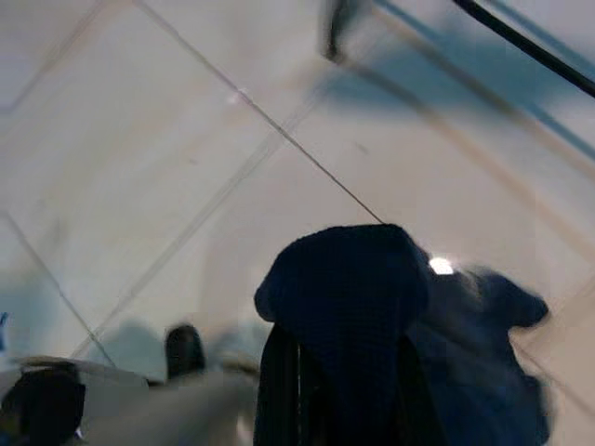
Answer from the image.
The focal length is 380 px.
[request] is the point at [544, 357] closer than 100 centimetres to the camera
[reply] Yes.
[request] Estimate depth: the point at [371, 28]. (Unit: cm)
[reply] 65.4
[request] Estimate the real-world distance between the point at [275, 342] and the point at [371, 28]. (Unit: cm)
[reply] 69.8
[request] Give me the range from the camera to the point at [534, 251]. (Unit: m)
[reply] 0.544
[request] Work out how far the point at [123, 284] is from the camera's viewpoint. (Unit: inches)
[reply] 25.9
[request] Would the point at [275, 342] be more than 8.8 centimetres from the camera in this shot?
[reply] No.
